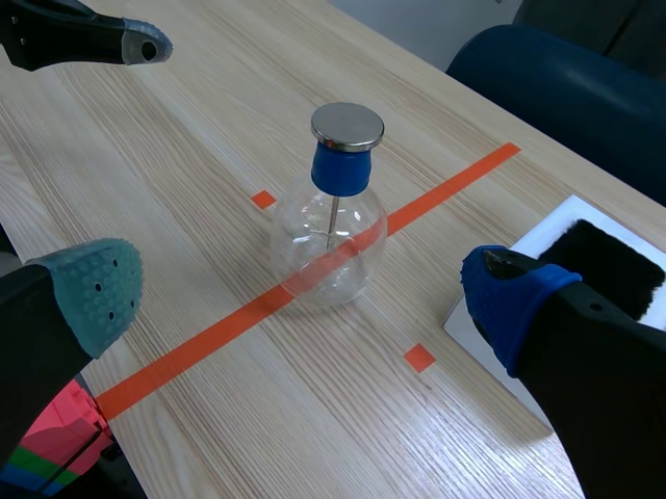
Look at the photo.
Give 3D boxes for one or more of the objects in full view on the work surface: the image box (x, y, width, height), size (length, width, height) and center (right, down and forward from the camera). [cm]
- clear glass bottle: [271, 103, 115, 203]; [8.6, 6.5, 15.7]; [-0.2, -1.8, 30.7] cm

